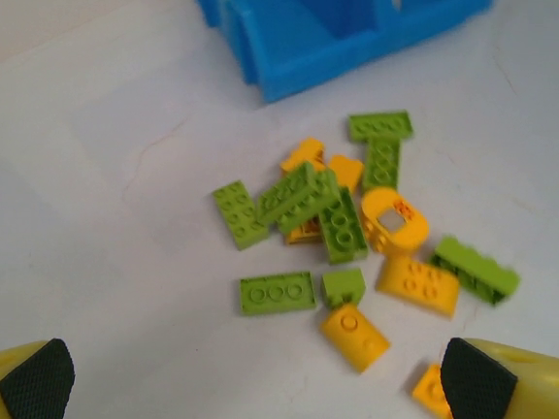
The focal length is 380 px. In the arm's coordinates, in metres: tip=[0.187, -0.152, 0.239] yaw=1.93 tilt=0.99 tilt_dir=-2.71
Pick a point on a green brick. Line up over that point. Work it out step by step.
Green brick: pixel (299, 192)
Spot straight below the gripper: (287, 415)
Offset right in the image ≈ 0.021 m
Offset up in the image ≈ 0.162 m
Image right, in the arm's axes = (cos(yaw), sin(yaw)) = (cos(1.93), sin(1.93)) = (-0.352, 0.936)
Image up, in the arm's axes = (-sin(yaw), cos(yaw)) = (-0.936, -0.352)
Move = offset right × image right + offset up × image up = 0.021 × (-0.352, 0.936) + 0.162 × (-0.936, -0.352) = (-0.159, -0.037) m
New position = tip + move = (0.187, -0.152) + (-0.159, -0.037) = (0.028, -0.189) m
Distance to move = √((-0.159)² + (-0.037)²) = 0.163 m
Lined up before the move (within 0.02 m)? 0.163 ≥ 0.02, so no
